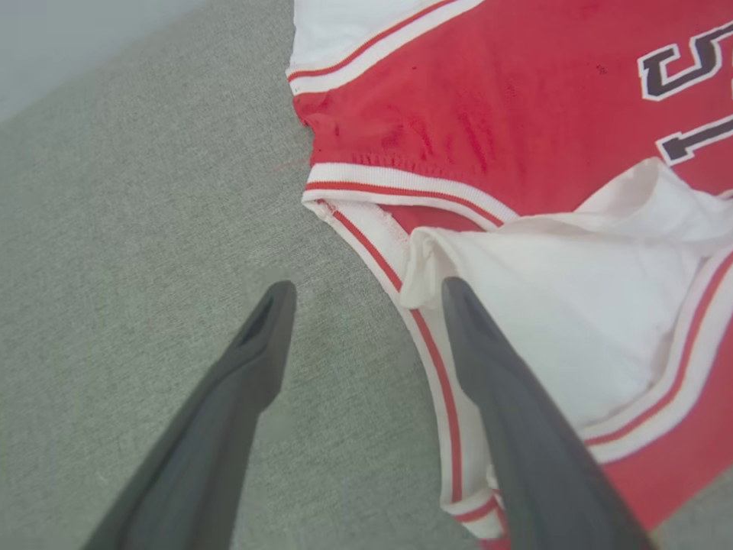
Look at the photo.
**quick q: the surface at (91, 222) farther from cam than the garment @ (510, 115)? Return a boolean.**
True

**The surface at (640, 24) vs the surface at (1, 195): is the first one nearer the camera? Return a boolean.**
True

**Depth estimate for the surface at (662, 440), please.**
The distance from the camera to the surface at (662, 440) comes out to 12.4 cm.

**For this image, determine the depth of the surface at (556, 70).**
The photo places the surface at (556, 70) at a depth of 17.1 cm.

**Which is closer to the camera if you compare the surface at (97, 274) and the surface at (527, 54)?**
In the depth comparison of the surface at (97, 274) and the surface at (527, 54), the closer one is the surface at (527, 54).

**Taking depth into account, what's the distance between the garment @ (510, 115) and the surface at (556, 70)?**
From the garment @ (510, 115) to the surface at (556, 70) it is 3.3 cm.

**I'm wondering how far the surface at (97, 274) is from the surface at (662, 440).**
Straight-line distance, the surface at (662, 440) to the surface at (97, 274): 27.2 cm.

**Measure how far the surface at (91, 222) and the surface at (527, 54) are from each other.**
The Euclidean distance from the surface at (91, 222) to the surface at (527, 54) measures 25.6 cm.

